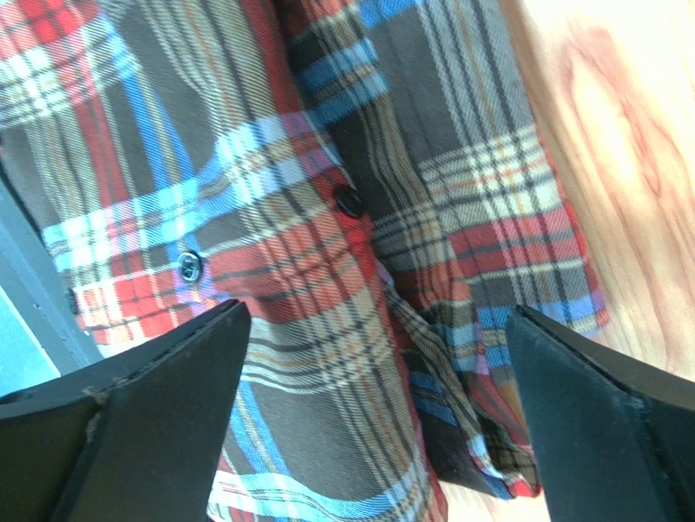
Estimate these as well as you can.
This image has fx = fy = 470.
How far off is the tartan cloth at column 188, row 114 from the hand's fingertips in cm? 8.5 cm
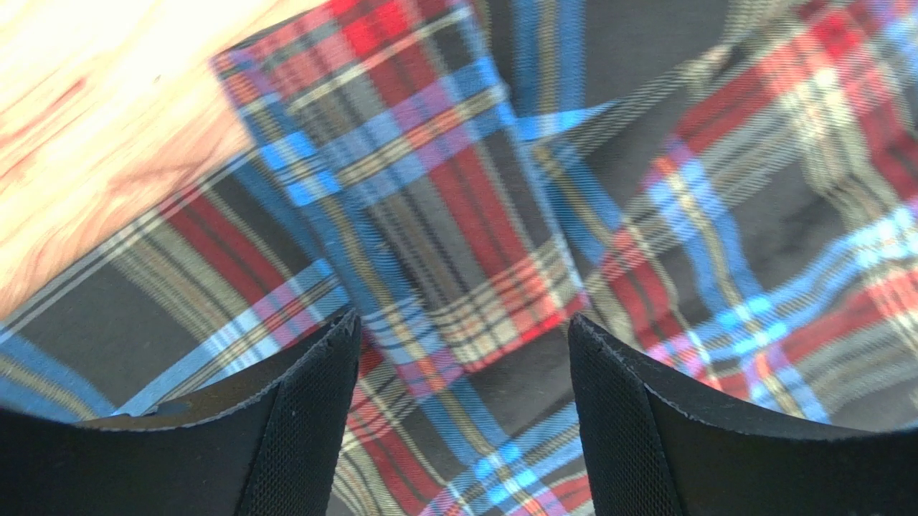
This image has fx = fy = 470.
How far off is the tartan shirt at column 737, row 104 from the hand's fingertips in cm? 13.4 cm
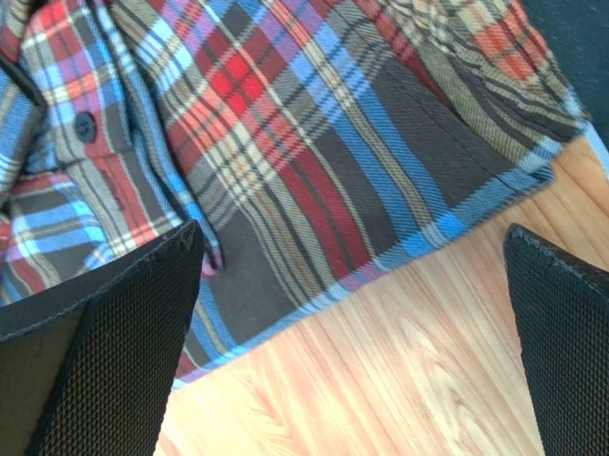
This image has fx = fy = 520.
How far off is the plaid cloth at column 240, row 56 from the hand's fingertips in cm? 7.4 cm
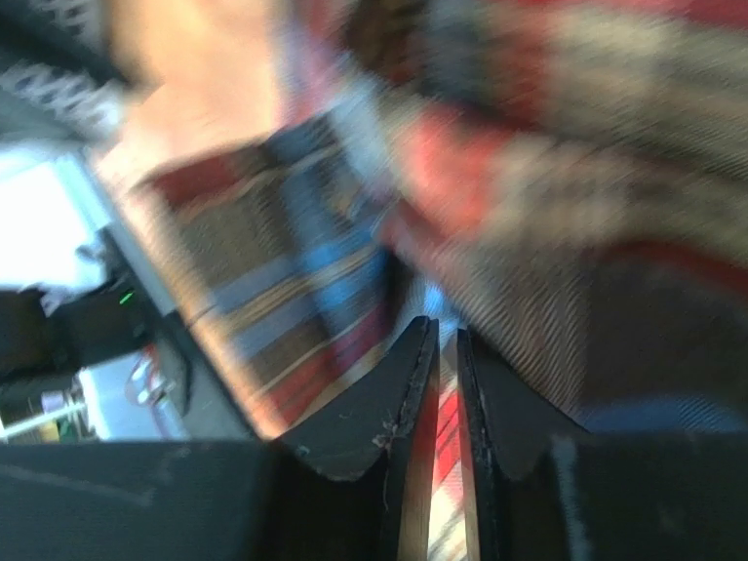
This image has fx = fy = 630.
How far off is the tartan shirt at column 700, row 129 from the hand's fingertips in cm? 7.1 cm
